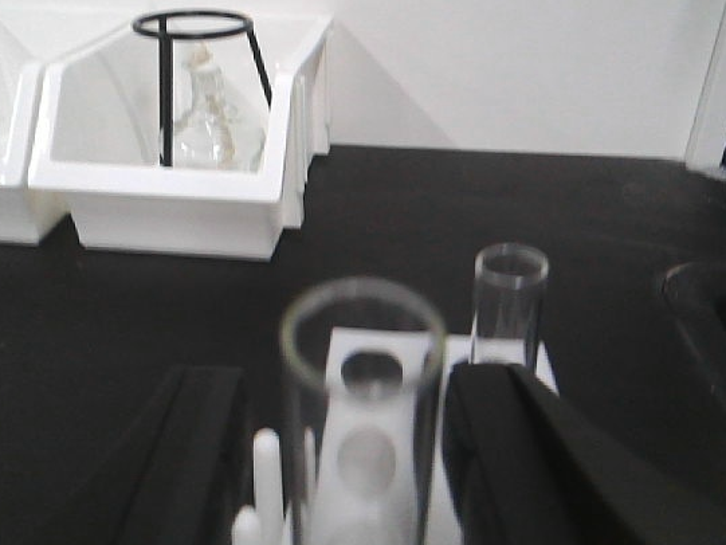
pixel [549, 478] depth (from camera) ... 9 centimeters
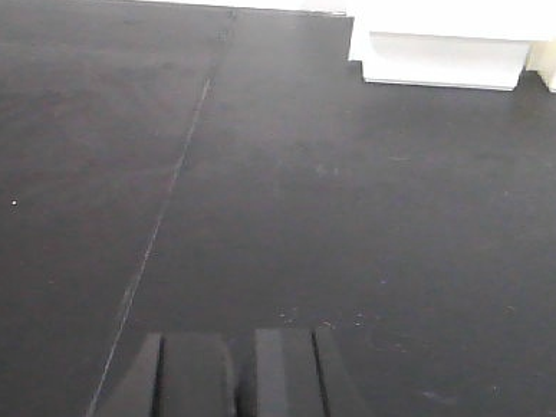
pixel [477, 237] depth (from camera) ... 43 centimeters
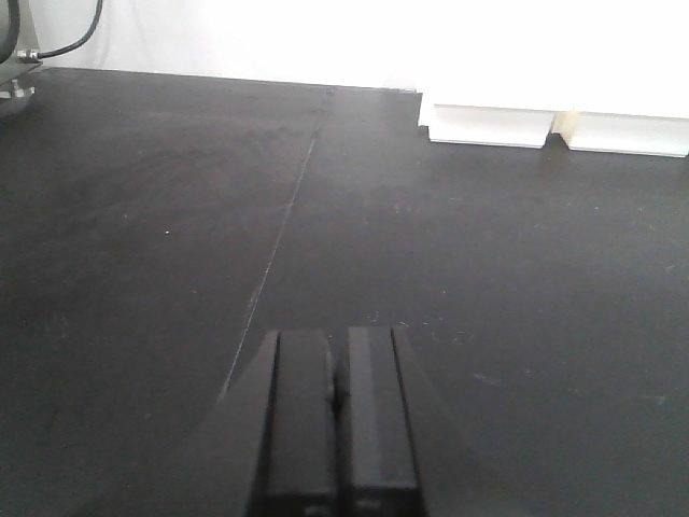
pixel [229, 463] depth (from camera) ... 7 centimeters
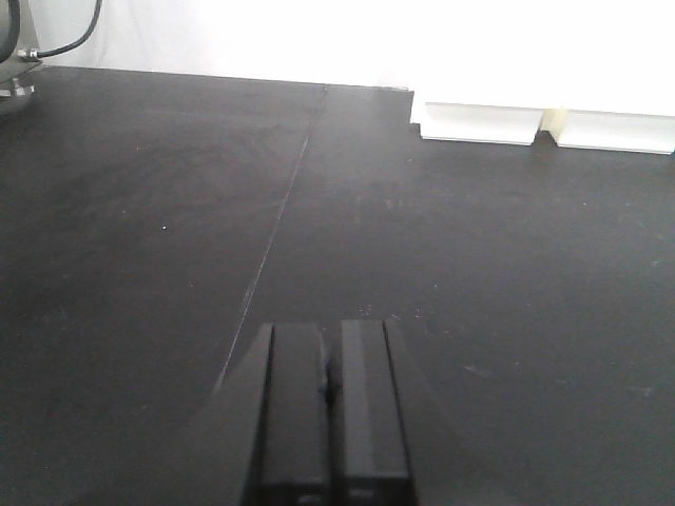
pixel [328, 446] depth (from camera) ... 8 centimeters
